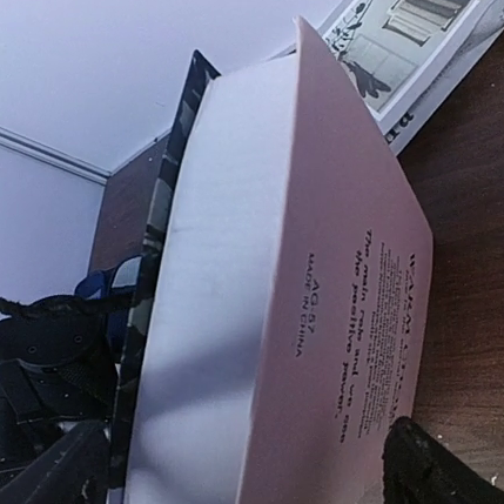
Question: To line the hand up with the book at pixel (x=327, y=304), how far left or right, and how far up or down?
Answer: Right: 27 mm, then up: 15 mm

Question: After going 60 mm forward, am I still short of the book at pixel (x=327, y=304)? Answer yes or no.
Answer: No

